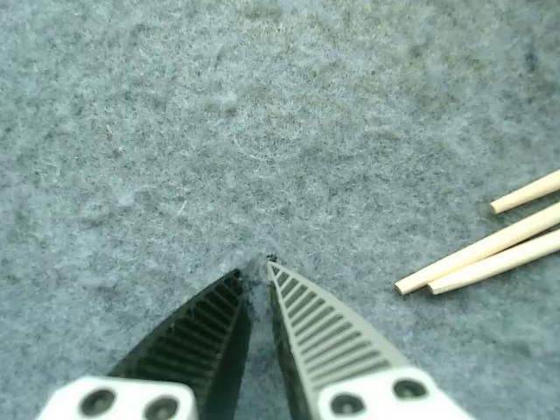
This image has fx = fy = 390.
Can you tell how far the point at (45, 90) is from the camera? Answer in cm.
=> 14.4 centimetres
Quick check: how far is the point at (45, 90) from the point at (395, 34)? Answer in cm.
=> 12.6 centimetres
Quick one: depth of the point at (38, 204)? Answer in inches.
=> 5.6 inches
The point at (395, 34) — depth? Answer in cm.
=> 13.6 centimetres
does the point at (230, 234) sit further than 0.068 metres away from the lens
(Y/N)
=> Y
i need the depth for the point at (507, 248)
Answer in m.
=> 0.126 metres
